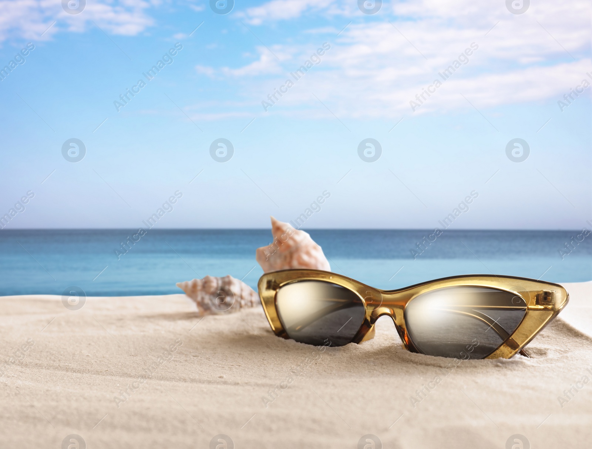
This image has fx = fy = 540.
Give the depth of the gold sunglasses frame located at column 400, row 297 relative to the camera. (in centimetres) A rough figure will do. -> ~24 centimetres.
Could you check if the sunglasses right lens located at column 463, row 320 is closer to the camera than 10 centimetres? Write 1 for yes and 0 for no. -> 0
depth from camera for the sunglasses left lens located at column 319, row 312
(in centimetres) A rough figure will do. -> ~26 centimetres.
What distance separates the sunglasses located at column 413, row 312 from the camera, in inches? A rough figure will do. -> ~9 inches.
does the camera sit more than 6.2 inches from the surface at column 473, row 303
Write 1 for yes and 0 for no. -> 1
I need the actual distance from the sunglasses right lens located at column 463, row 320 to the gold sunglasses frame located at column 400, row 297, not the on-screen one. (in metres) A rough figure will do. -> ~0.03 metres.
